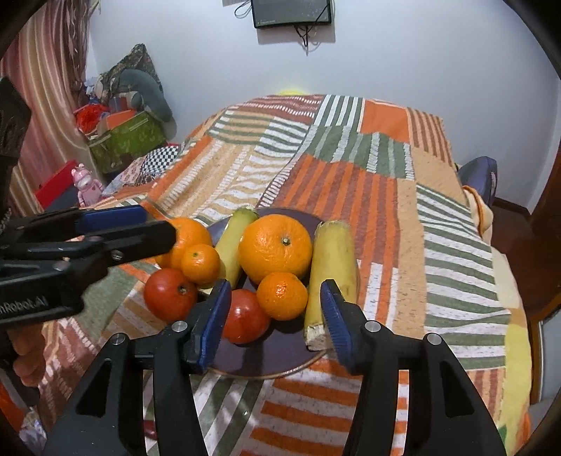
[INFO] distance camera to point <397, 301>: 17.0 centimetres
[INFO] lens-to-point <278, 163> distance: 35.3 centimetres
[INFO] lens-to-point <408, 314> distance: 15.9 centimetres
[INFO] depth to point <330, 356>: 14.6 centimetres
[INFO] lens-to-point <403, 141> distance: 35.7 centimetres
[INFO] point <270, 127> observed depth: 39.8 centimetres
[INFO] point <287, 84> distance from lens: 99.2 centimetres
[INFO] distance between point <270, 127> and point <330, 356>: 40.2 centimetres
